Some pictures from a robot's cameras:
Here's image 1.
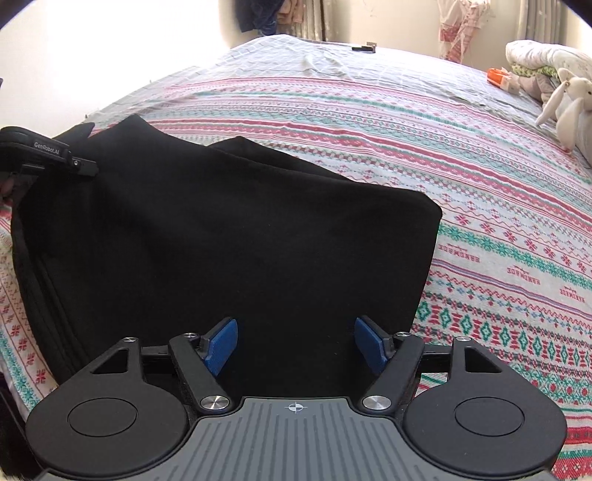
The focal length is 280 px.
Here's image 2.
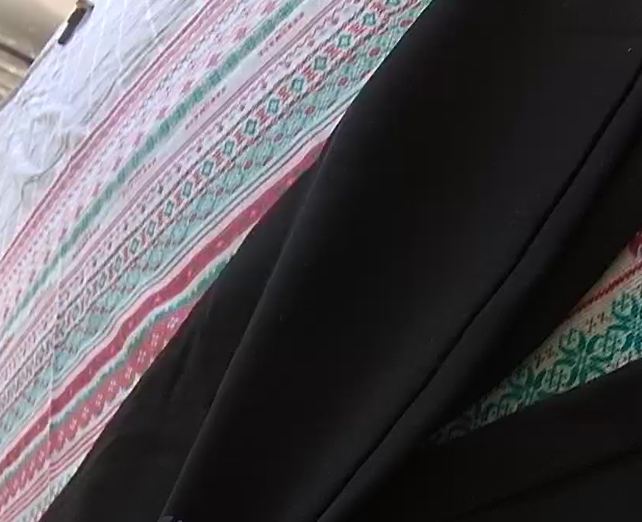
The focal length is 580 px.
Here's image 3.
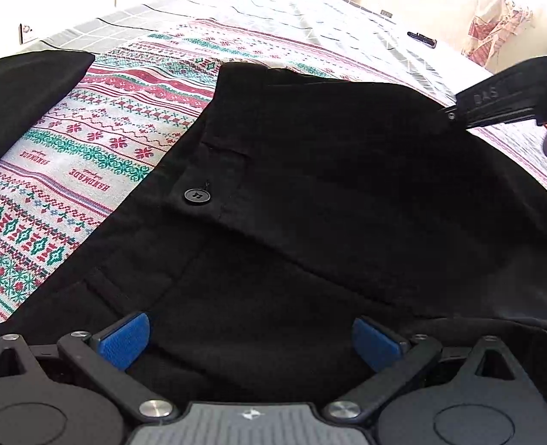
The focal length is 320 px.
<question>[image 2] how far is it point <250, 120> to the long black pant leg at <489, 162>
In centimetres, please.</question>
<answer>19.9</answer>
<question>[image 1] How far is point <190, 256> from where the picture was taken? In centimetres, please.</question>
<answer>18.1</answer>
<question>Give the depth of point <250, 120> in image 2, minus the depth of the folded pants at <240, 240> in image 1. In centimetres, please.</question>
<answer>12.8</answer>
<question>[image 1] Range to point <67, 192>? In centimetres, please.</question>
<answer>21.9</answer>
